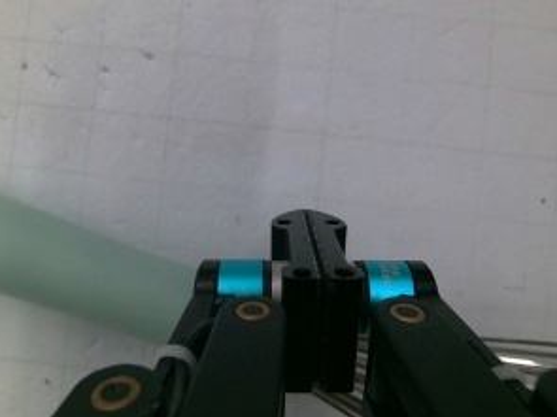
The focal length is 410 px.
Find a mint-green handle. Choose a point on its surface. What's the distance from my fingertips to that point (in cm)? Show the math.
Where the fingertips would meet: pixel (299, 253), depth ≈ 11.4 cm
Mint-green handle: pixel (6, 248), depth ≈ 12.2 cm
Ahead = object depth - fingertip depth = 12.2 - 11.4 = 0.8 cm
Right of the fingertips ≈ -8.7 cm
Down from the fingertips ≈ -0.1 cm
Straight-line distance = sqrt(ahead^2 + right^2 + down^2) = sqrt(0.8^2 + (-8.7)^2 + (-0.1)^2) = 8.7 cm
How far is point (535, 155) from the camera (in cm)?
12.3
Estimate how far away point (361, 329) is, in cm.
7.5
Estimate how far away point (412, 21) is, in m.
0.12
